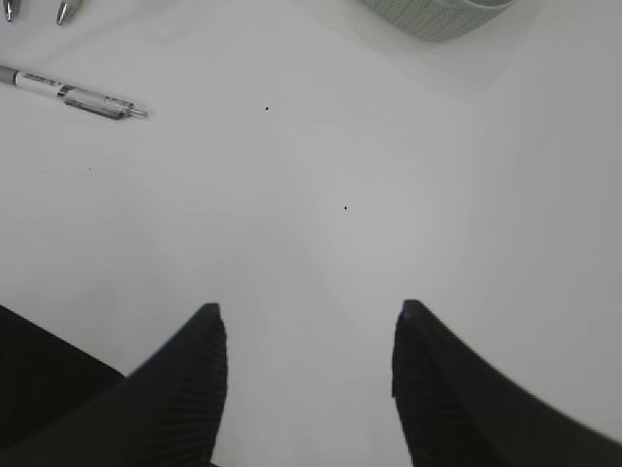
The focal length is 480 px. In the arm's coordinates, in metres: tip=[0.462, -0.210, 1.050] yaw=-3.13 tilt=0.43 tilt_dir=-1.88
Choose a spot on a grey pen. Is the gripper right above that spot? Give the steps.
Grey pen: at (111, 107)
Where the gripper would land: (254, 242)
Offset right in the image ≈ -0.108 m
Offset up in the image ≈ 0.105 m
Image right, in the arm's axes = (cos(yaw), sin(yaw)) = (cos(-3.13), sin(-3.13)) = (-1.000, -0.012)
Image up, in the arm's axes = (-sin(yaw), cos(yaw)) = (0.012, -1.000)
Move = offset right × image right + offset up × image up = -0.108 × (-1.000, -0.012) + 0.105 × (0.012, -1.000) = (0.109, -0.104) m
Target = tip + move = (0.462, -0.210) + (0.109, -0.104) = (0.571, -0.314) m
Length of the move = √(0.109² + (-0.104)²) = 0.151 m
Lined up (within 0.02 m)? 0.151 ≥ 0.02, so no
